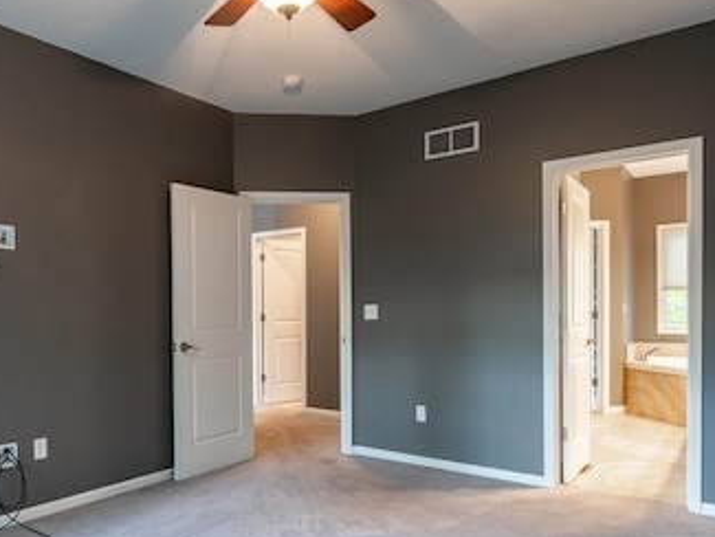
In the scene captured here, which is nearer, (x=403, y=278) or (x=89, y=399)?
(x=89, y=399)

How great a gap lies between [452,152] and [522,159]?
50 cm

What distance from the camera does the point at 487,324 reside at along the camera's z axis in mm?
4110

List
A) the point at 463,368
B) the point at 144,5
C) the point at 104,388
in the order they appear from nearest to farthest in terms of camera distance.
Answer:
the point at 144,5 < the point at 104,388 < the point at 463,368

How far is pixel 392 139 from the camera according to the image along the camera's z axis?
4583mm

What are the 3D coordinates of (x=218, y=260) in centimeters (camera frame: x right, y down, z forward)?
(-98, -5, 418)

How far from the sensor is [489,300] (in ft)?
13.5

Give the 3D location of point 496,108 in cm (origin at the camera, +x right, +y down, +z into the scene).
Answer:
(88, -102, 412)

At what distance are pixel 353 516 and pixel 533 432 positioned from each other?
1365 mm

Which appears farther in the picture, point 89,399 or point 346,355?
point 346,355

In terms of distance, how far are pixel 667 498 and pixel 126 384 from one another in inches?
129

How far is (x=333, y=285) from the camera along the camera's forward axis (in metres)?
6.56

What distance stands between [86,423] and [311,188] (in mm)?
2331

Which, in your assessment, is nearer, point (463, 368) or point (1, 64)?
point (1, 64)

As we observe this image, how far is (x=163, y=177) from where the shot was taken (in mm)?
3958

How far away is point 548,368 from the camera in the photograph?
152 inches

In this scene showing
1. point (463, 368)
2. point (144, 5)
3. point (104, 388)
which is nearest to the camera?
point (144, 5)

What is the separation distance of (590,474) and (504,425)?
708mm

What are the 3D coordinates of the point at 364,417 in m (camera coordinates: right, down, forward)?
(0.04, 1.15, 4.59)

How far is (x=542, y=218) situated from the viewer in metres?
3.93

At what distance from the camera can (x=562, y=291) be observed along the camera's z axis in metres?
3.96

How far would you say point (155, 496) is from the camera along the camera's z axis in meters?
3.43

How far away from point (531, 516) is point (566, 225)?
1798 mm
